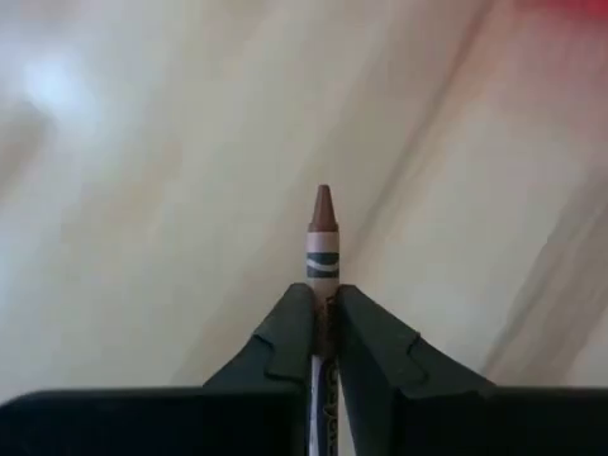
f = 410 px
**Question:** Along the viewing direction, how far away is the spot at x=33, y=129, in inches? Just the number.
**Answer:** 7.0

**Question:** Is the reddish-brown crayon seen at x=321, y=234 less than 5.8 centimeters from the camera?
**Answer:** No.

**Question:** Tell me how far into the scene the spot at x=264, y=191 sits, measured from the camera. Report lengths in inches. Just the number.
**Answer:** 6.2

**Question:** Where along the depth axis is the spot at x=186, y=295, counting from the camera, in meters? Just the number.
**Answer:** 0.151

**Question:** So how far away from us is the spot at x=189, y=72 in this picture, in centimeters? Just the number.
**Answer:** 17.4

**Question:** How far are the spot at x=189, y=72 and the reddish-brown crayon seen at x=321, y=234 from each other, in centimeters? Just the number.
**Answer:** 12.0

